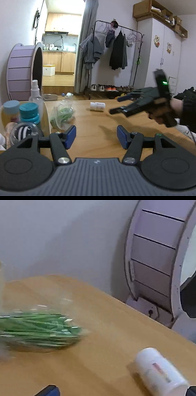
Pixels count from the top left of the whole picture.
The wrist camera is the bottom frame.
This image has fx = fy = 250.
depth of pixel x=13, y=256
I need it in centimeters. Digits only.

95.4

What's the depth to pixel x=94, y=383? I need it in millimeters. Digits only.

241

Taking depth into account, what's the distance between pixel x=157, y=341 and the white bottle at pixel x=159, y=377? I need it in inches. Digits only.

4.2

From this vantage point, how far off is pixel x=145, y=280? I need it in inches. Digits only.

44.9

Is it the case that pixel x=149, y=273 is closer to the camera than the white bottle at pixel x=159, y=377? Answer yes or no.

No.

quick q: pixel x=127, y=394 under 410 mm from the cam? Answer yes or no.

Yes.

